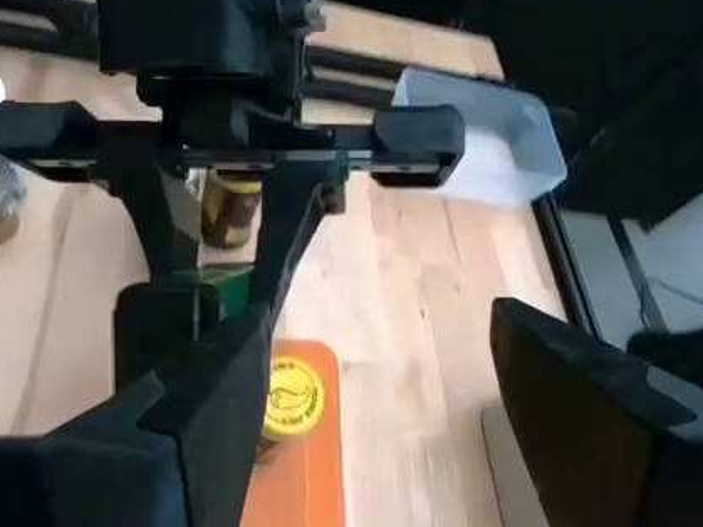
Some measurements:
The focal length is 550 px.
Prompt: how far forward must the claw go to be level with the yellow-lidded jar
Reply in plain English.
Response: The forward distance from the fingertips along the gripper's axis to the yellow-lidded jar is 6.7in.

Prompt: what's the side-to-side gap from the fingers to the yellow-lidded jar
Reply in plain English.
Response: Lining my fingers up with the yellow-lidded jar takes a sideways move of 1.4in to the left.

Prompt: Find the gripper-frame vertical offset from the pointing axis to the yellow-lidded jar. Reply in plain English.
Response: The vertical component of the yellow-lidded jar's offset from the gripper axis, in the wrist image, is 6.0in down.

